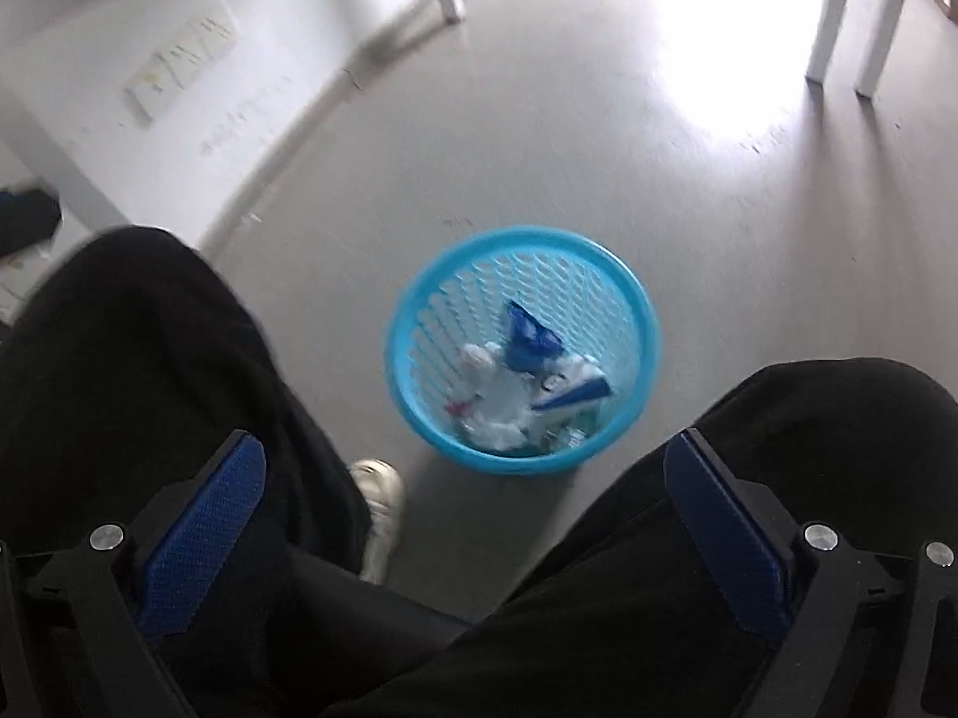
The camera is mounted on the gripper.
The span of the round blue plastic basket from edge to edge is 270 millimetres.
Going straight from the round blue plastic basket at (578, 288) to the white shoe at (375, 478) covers 369 millimetres.
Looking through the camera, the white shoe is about 642 millimetres away.
